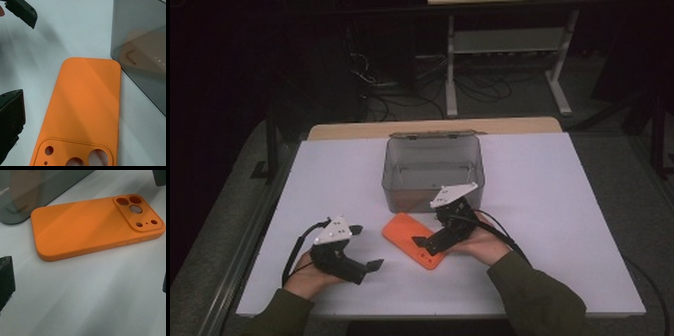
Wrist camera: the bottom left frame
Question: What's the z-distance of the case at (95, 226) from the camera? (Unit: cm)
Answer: 17.4 cm

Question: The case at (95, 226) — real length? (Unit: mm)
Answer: 150 mm

